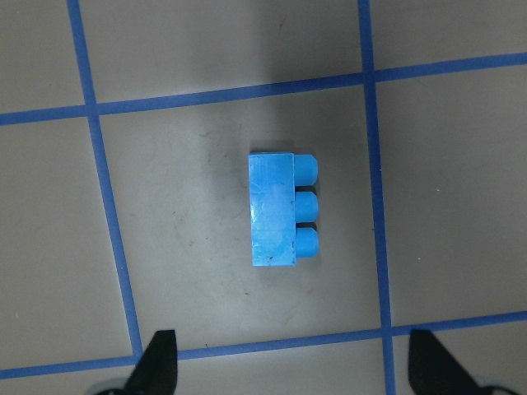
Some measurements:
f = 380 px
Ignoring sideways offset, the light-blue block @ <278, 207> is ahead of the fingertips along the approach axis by 16 centimeters.
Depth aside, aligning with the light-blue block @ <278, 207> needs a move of 0 centimeters to the left and 3 centimeters up.
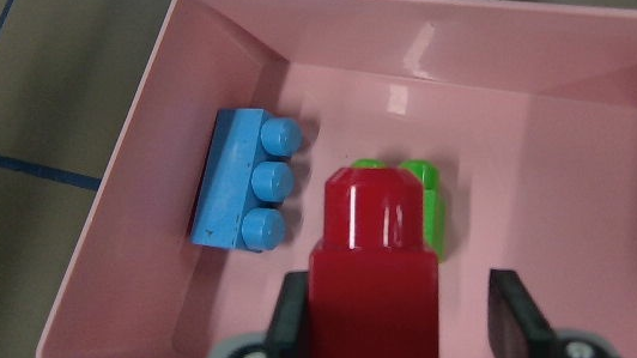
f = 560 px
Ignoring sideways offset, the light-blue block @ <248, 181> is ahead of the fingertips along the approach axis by 21 centimeters.
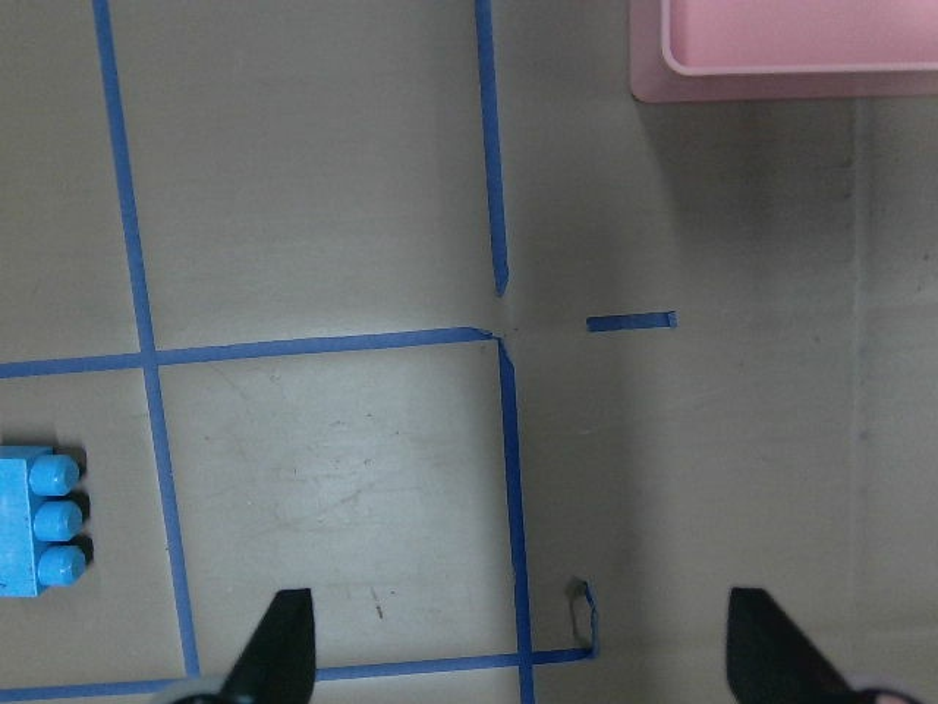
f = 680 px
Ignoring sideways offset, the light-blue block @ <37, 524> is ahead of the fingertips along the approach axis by 27 centimeters.
